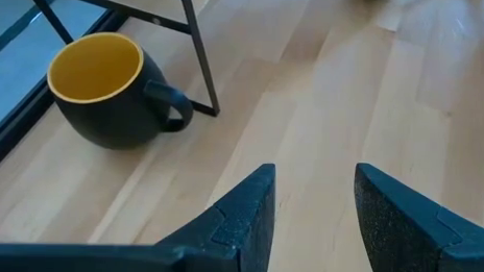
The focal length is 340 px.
the yellow-lined dark mug lateral side vs the fingertips: left
the yellow-lined dark mug forward separation from fingertips along the gripper's axis (inches): 7.7
